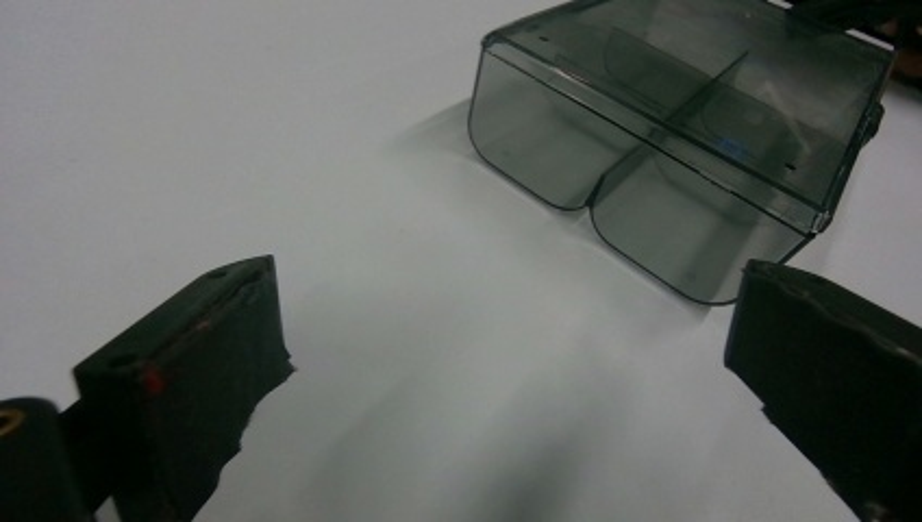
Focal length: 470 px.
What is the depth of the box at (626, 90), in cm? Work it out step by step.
Actual size ≈ 12.3 cm
Opposite edges: (500, 28), (839, 197)
Apparent size = √((839 − 500)² + (197 − 28)²) = 379 px
Depth = focal length × actual size ÷ apparent size = 470 × 12.3 ÷ 379 = 15.3 cm
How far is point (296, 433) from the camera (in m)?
0.118
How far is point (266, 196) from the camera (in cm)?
16.7
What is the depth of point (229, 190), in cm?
16.6
